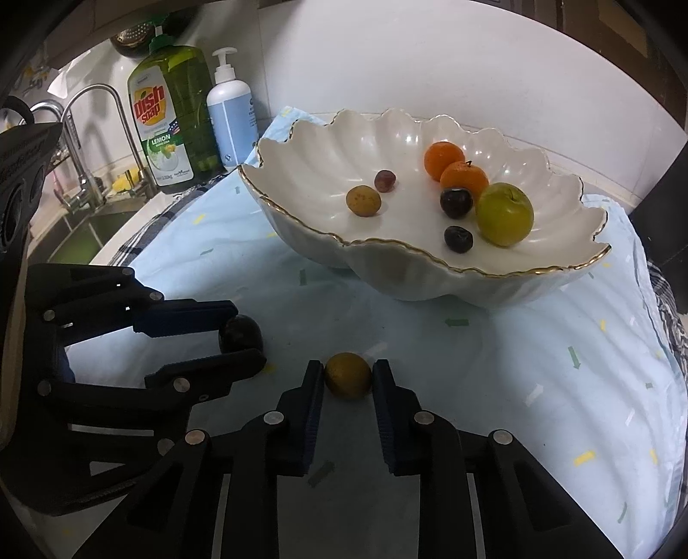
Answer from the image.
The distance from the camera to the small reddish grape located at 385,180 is 23 centimeters.
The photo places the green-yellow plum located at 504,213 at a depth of 16 centimeters.
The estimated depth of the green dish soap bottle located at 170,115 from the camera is 22 centimeters.
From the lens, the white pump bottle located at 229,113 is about 25 centimeters away.
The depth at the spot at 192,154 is 27 centimeters.
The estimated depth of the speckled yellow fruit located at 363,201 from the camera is 20 centimeters.
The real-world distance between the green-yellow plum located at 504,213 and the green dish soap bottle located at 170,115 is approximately 38 centimeters.
